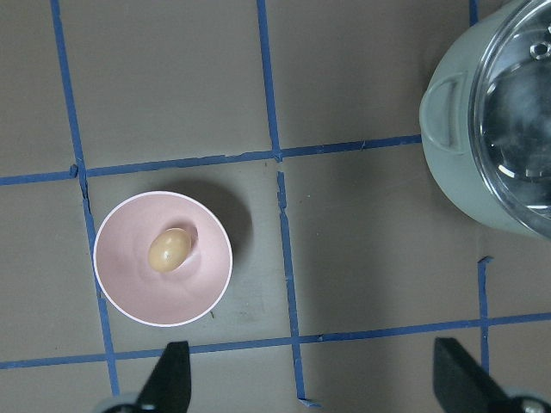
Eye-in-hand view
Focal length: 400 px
which way does the pink bowl near (173,298) need to move to get to the lid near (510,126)? left or right?
1: left
2: right
=> 2
Are the robot's fingers to the right of the egg?
1: Yes
2: No
=> 1
Considering only the image's vertical axis, to reach the lid, which way does the egg need to move?
1: up
2: down
=> 1
